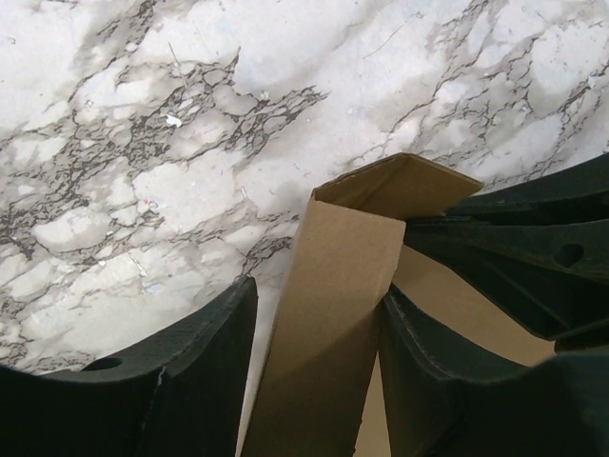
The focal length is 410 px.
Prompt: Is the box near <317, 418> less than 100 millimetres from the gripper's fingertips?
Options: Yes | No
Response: Yes

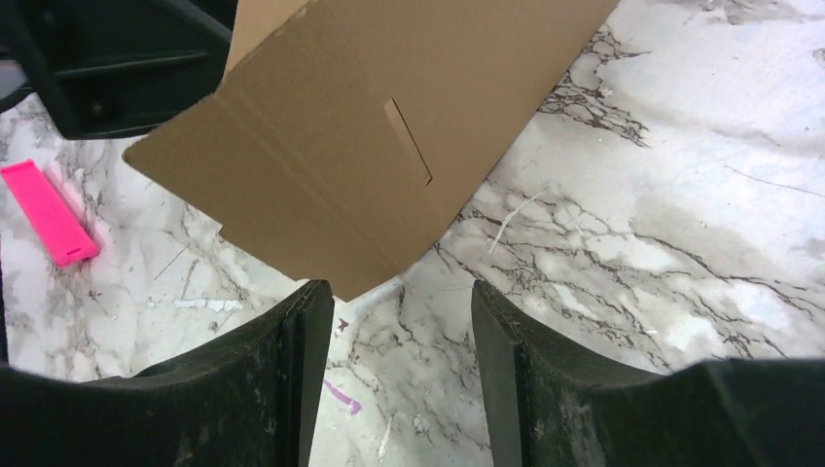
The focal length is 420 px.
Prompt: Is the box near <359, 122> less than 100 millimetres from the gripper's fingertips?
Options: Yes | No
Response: Yes

